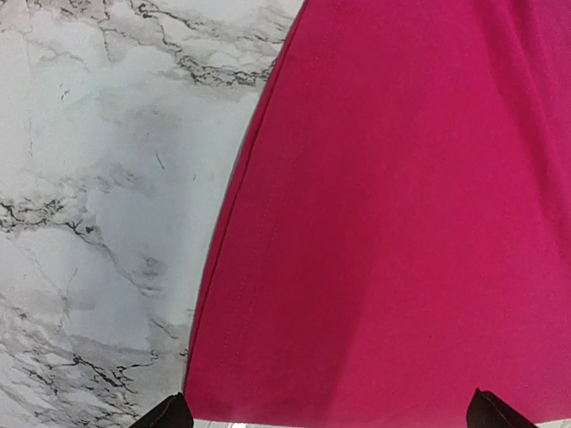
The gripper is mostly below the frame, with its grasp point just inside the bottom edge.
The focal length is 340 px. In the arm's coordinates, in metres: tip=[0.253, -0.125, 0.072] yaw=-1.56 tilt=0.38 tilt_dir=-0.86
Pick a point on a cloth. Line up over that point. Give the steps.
Cloth: at (427, 235)
Going straight down, the gripper lands at: (288, 332)
Error right in the picture ≈ 0.072 m
Error up in the picture ≈ 0.041 m
Picture right, in the arm's axes = (cos(yaw), sin(yaw)) = (cos(-1.56), sin(-1.56)) = (0.011, -1.000)
Picture up, in the arm's axes = (-sin(yaw), cos(yaw)) = (1.000, 0.011)
Move = error right × picture right + error up × picture up = 0.072 × (0.011, -1.000) + 0.041 × (1.000, 0.011) = (0.042, -0.072) m
Target = tip + move = (0.253, -0.125) + (0.042, -0.072) = (0.295, -0.197) m
Length of the move = √(0.042² + (-0.072)²) = 0.083 m
Lined up to begin with (within 0.02 m)? 0.083 ≥ 0.02, so no
